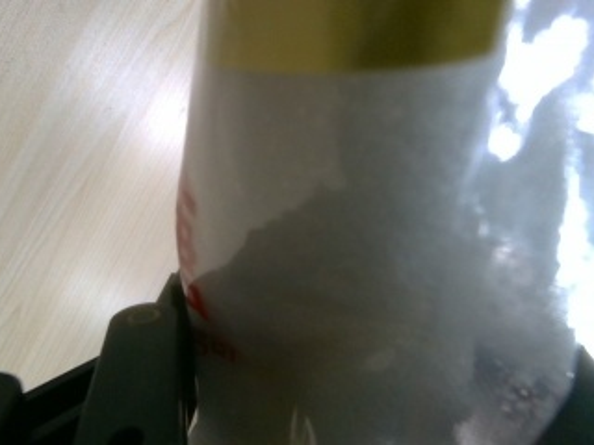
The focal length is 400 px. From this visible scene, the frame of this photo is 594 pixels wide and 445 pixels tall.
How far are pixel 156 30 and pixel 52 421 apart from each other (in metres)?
0.256

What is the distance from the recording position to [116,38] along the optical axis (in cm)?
22.5

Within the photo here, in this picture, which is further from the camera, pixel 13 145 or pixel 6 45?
pixel 13 145

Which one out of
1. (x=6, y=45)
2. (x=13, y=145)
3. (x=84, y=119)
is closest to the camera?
(x=6, y=45)

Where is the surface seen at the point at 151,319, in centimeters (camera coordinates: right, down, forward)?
(-2.7, 1.8, 7.2)

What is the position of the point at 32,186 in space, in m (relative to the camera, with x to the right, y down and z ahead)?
(-0.154, -0.021, 0.225)

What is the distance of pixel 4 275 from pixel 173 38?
0.634 feet

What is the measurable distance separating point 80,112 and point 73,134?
0.58 inches

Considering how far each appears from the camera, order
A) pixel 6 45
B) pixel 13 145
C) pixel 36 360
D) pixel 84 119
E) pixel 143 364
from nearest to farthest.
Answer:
pixel 143 364 → pixel 6 45 → pixel 13 145 → pixel 84 119 → pixel 36 360

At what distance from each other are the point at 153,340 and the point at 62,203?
23.5cm

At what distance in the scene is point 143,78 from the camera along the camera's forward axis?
10.62 inches

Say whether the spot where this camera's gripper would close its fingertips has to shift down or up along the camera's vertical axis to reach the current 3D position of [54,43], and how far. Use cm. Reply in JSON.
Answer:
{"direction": "up", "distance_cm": 9.4}

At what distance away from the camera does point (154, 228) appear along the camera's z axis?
1.411 feet

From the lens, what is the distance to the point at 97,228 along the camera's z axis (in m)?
0.317

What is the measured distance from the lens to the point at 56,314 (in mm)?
329

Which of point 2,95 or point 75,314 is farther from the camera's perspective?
point 75,314

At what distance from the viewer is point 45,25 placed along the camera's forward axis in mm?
178

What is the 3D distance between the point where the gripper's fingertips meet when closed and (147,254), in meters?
0.383

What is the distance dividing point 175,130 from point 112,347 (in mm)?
320

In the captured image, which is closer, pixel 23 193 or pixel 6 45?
pixel 6 45

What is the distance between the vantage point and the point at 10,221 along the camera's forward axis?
0.730 feet

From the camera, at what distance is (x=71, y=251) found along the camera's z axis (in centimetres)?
30.0

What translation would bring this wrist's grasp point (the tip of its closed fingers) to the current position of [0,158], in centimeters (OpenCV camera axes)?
(-15.1, -3.9, 8.1)

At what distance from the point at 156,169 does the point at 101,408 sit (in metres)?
0.336

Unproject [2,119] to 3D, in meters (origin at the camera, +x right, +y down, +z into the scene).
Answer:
(-0.140, -0.049, 0.183)

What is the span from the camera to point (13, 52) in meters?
0.171

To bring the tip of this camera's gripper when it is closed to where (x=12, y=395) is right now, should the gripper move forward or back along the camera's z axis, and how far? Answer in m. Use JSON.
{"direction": "back", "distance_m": 0.059}
